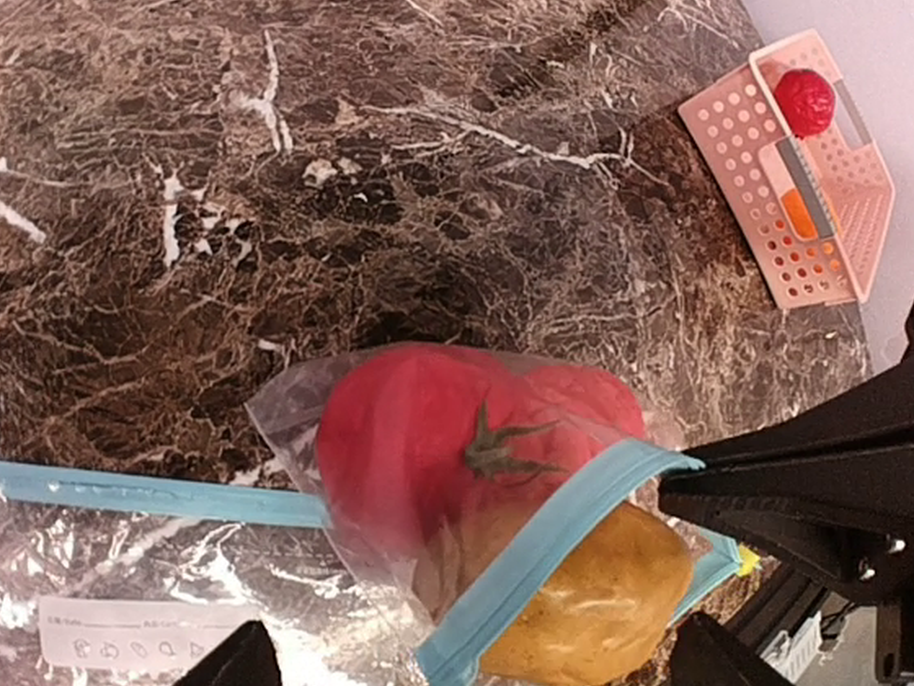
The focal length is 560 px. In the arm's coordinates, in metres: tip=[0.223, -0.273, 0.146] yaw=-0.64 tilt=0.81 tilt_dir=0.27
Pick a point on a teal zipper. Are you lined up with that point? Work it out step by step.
Teal zipper: pixel (483, 613)
Going straight down, the gripper lands at: (289, 551)
Gap right in the picture ≈ 0.010 m
Gap up in the picture ≈ 0.004 m
Picture right, in the arm's axes = (cos(yaw), sin(yaw)) = (cos(-0.64), sin(-0.64)) = (0.802, -0.597)
Picture up, in the arm's axes = (-sin(yaw), cos(yaw)) = (0.597, 0.802)
Move = gap right * picture right + gap up * picture up = 0.010 * (0.802, -0.597) + 0.004 * (0.597, 0.802) = (0.010, -0.003) m
New position = tip + move = (0.223, -0.273) + (0.010, -0.003) = (0.233, -0.276) m
Length of the move = sqrt(0.010^2 + (-0.003)^2) = 0.010 m
Lined up (within 0.02 m)? 0.010 < 0.02, so yes
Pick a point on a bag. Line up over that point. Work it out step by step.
Bag: pixel (531, 585)
Going straight down, the gripper lands at: (289, 551)
Gap right in the picture ≈ 0.017 m
Gap up in the picture ≈ 0.009 m (as if seen from straight overhead; perspective puts the point's pixel below the landing spot)
Picture right, in the arm's axes = (cos(yaw), sin(yaw)) = (cos(-0.64), sin(-0.64)) = (0.802, -0.597)
Picture up, in the arm's axes = (-sin(yaw), cos(yaw)) = (0.597, 0.802)
Move = gap right * picture right + gap up * picture up = 0.017 * (0.802, -0.597) + 0.009 * (0.597, 0.802) = (0.019, -0.003) m
New position = tip + move = (0.223, -0.273) + (0.019, -0.003) = (0.242, -0.276) m
Length of the move = sqrt(0.019^2 + (-0.003)^2) = 0.019 m
Lined up before the move (within 0.02 m)? 0.019 < 0.02, so yes
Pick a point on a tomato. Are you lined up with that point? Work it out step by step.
Tomato: pixel (433, 435)
Going straight down, the gripper lands at: (289, 551)
Gap right in the picture ≈ 0.021 m
Gap up in the picture ≈ 0.043 m
Picture right, in the arm's axes = (cos(yaw), sin(yaw)) = (cos(-0.64), sin(-0.64)) = (0.802, -0.597)
Picture up, in the arm's axes = (-sin(yaw), cos(yaw)) = (0.597, 0.802)
Move = gap right * picture right + gap up * picture up = 0.021 * (0.802, -0.597) + 0.043 * (0.597, 0.802) = (0.043, 0.022) m
New position = tip + move = (0.223, -0.273) + (0.043, 0.022) = (0.266, -0.251) m
Length of the move = sqrt(0.043^2 + 0.022^2) = 0.048 m
Lined up (within 0.02 m)? 0.048 >= 0.02, so no
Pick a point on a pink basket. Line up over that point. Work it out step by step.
Pink basket: pixel (816, 258)
Going straight down, the gripper lands at: (289, 551)
Gap right in the picture ≈ 0.362 m
Gap up in the picture ≈ 0.175 m
Picture right, in the arm's axes = (cos(yaw), sin(yaw)) = (cos(-0.64), sin(-0.64)) = (0.802, -0.597)
Picture up, in the arm's axes = (-sin(yaw), cos(yaw)) = (0.597, 0.802)
Move = gap right * picture right + gap up * picture up = 0.362 * (0.802, -0.597) + 0.175 * (0.597, 0.802) = (0.395, -0.076) m
New position = tip + move = (0.223, -0.273) + (0.395, -0.076) = (0.618, -0.349) m
Length of the move = sqrt(0.395^2 + (-0.076)^2) = 0.402 m
Lined up before the move (within 0.02 m)? 0.402 >= 0.02, so no
